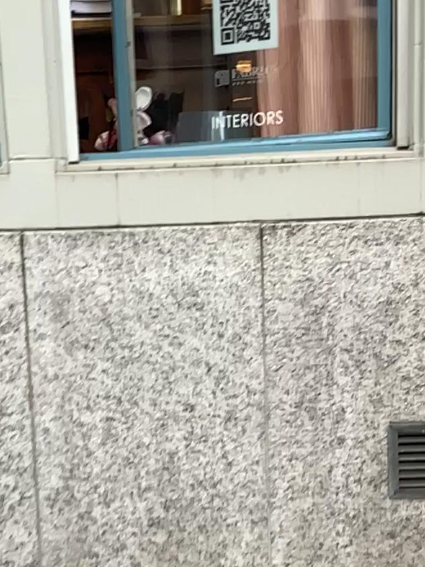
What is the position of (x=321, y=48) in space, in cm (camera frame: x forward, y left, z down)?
(324, -32, -68)

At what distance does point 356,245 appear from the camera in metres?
2.80

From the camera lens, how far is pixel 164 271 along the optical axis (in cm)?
283

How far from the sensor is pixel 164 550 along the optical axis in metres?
2.86

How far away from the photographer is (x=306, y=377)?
2821 mm

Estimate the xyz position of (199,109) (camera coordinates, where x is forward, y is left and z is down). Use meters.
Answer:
(3.55, 0.04, -0.56)

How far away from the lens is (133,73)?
11.1 ft

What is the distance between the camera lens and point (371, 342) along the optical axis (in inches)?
111

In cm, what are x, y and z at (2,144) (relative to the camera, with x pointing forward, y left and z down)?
(295, 57, -37)

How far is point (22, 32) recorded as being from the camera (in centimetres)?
286

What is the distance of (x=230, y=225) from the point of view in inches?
111

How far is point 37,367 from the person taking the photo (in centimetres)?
284
